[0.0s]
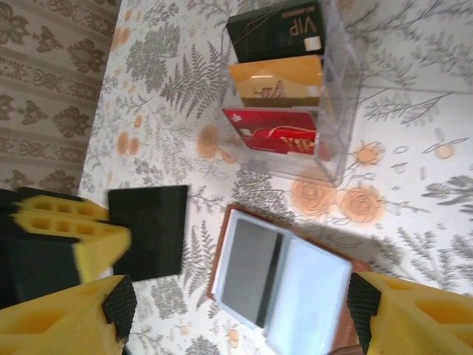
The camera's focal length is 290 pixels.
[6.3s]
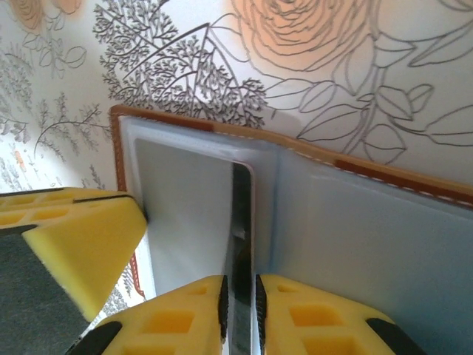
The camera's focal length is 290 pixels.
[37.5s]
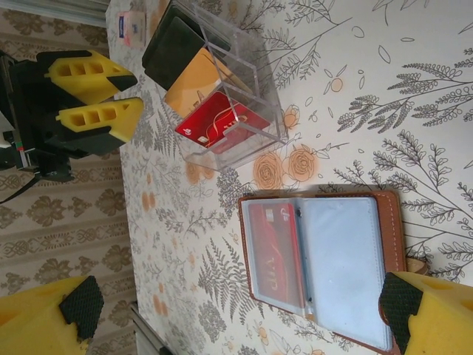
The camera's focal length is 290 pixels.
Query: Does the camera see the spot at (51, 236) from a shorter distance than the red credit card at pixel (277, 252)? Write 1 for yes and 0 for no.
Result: 0
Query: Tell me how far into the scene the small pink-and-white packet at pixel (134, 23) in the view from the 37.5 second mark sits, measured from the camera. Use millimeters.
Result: 453 millimeters
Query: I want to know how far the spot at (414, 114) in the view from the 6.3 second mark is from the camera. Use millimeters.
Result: 61 millimeters
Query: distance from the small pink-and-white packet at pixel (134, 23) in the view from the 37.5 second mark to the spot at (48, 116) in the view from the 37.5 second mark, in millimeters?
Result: 309 millimeters
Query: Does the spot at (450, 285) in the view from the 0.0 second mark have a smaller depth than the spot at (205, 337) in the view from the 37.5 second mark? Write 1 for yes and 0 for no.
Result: 1
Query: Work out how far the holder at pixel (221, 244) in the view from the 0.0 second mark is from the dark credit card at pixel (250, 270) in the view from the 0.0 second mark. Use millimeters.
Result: 47 millimeters
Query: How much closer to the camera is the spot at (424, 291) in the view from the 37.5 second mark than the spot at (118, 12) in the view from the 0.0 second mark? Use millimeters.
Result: 482 millimeters
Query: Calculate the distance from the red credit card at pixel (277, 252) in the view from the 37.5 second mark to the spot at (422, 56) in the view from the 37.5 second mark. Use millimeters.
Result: 172 millimeters
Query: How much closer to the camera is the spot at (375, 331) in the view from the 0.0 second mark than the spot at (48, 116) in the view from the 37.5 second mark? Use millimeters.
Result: 138 millimeters
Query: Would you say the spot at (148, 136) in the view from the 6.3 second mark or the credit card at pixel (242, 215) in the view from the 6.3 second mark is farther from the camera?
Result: the spot at (148, 136) in the view from the 6.3 second mark
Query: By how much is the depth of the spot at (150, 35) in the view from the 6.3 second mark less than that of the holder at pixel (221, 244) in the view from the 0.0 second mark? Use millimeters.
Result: 201 millimeters
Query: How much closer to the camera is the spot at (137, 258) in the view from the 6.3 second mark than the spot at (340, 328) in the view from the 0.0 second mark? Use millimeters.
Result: 38 millimeters
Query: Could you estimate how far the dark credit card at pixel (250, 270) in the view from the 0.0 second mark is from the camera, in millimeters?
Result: 265 millimeters
